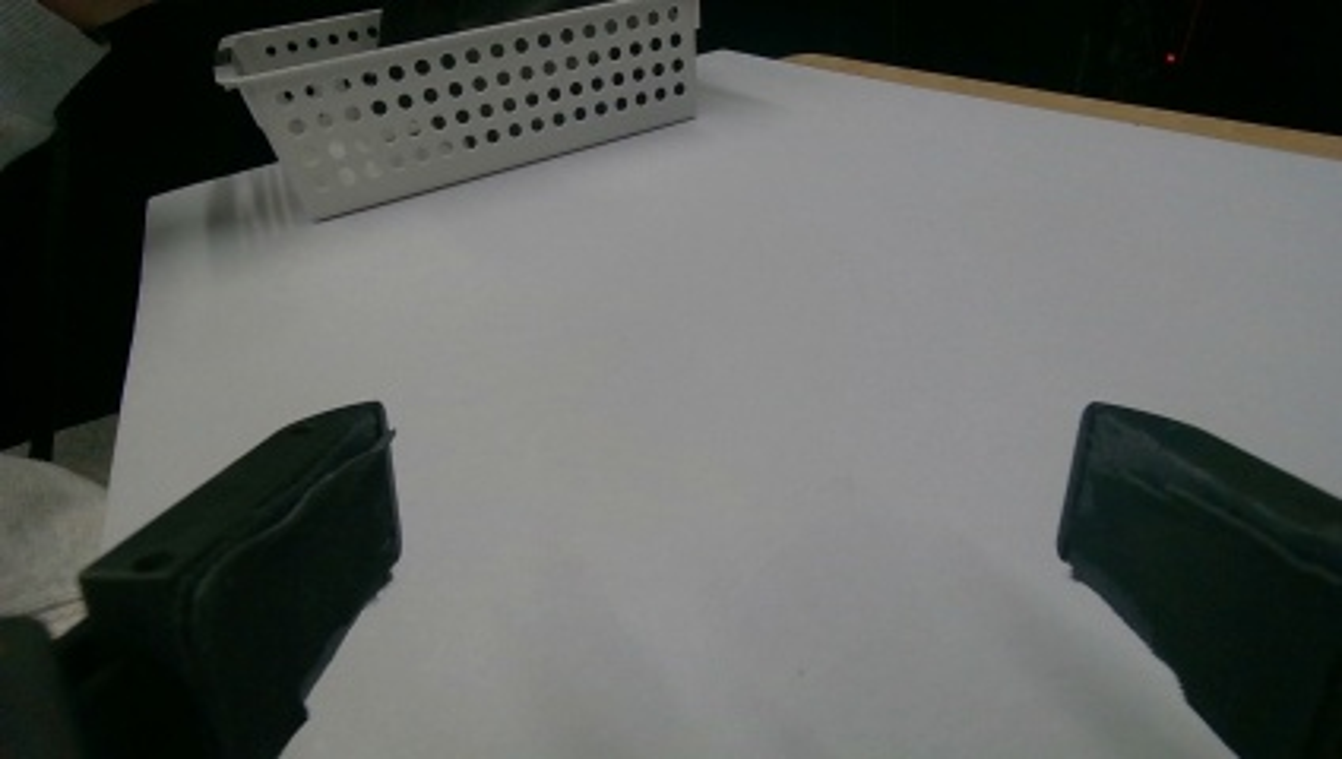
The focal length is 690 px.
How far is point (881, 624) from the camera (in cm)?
15.6
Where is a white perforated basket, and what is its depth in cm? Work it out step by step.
Location: (476, 96)
Edges: (263, 129), (694, 58)
Size in the image = sqrt((694 - 263)^2 + (129 - 58)^2) = 437 px
True size: about 26.3 cm
Depth = focal length * true size / size in the image = 690 * 26.3 / 437 = 41.5 cm
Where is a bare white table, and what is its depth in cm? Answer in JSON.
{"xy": [824, 365], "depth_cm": 23.7}
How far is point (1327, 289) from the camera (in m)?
0.243
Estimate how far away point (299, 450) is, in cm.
7.4
